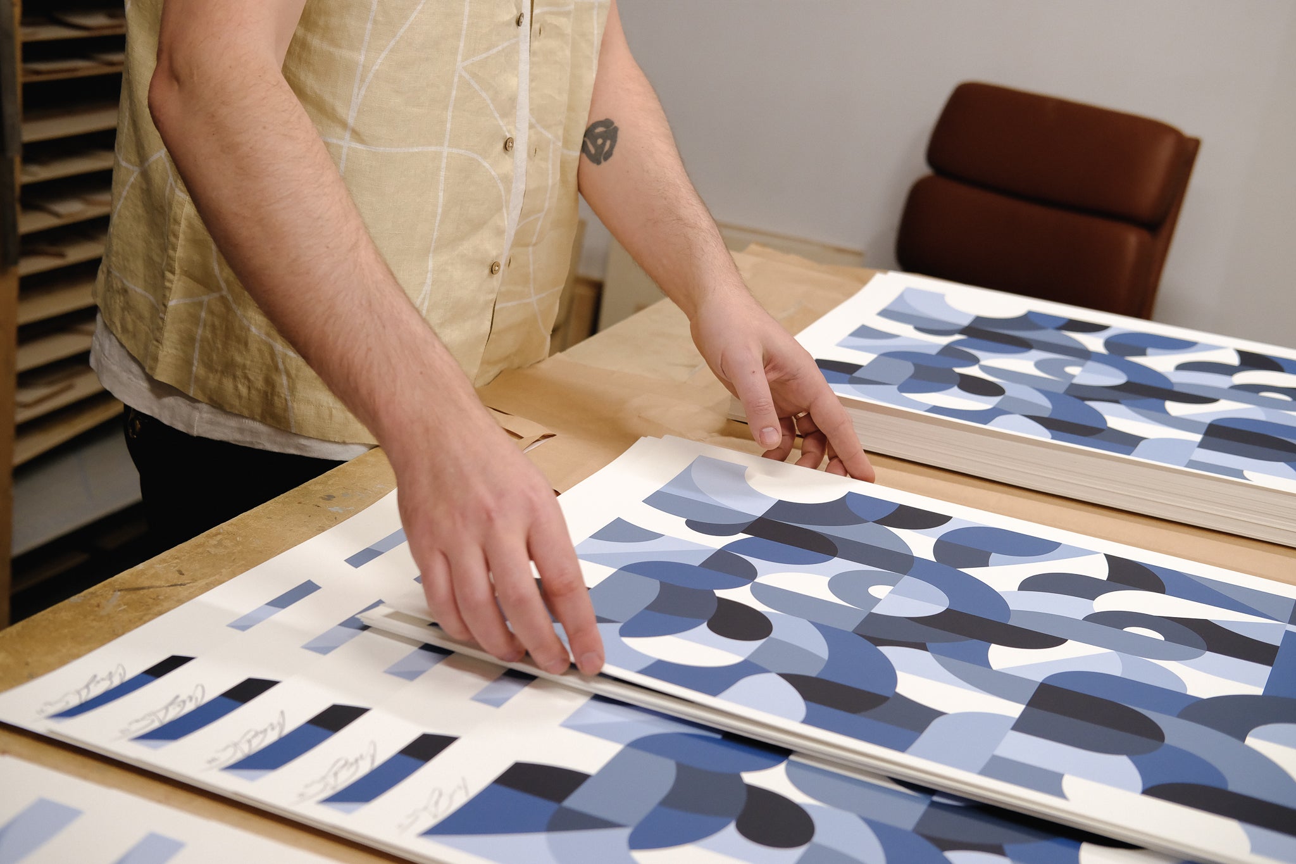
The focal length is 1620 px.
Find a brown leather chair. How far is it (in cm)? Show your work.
Location: (1046, 199)
Edges: (911, 190), (1178, 209)
Size in the image = √((1178 − 911)² + (209 − 190)²) = 268 px
Actual size ≈ 46.0 cm
Depth = focal length × actual size ÷ size in the image = 1620 × 46.0 ÷ 268 = 278.1 cm
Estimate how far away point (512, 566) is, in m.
1.06
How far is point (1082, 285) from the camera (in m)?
2.77
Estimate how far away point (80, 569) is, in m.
2.67
